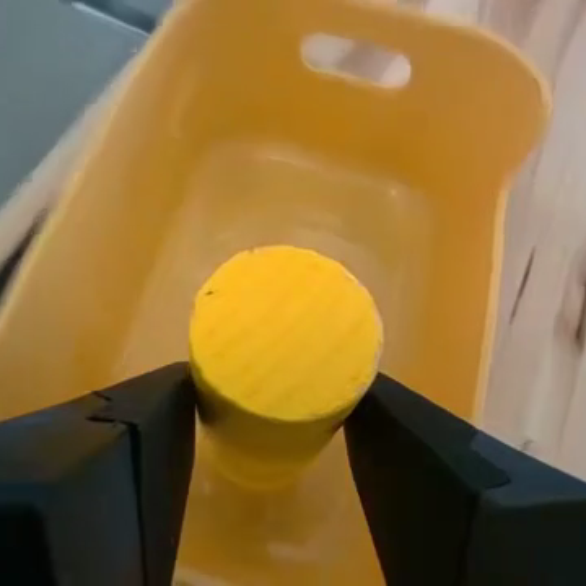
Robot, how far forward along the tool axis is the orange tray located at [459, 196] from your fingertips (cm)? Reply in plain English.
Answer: The orange tray is 6.0 cm ahead.
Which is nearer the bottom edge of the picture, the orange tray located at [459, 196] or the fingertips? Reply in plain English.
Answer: The fingertips are nearer the bottom of the picture than the orange tray located at [459, 196].
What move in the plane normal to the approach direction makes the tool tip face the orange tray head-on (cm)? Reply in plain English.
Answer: Slide 6.0 cm to the right and 3.1 cm up.
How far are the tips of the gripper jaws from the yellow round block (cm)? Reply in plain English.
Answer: Around 3.7 cm to the yellow round block.
